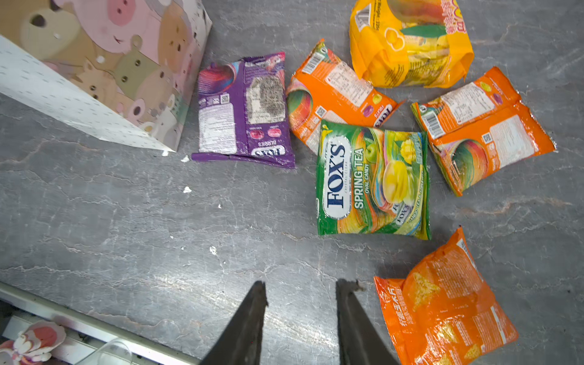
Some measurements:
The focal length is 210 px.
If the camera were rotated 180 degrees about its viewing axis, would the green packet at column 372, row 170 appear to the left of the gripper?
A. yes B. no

A

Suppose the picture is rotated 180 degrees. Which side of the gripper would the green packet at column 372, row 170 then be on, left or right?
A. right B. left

B

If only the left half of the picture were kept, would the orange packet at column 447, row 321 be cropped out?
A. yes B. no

A

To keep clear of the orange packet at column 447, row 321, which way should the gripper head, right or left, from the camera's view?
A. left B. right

A

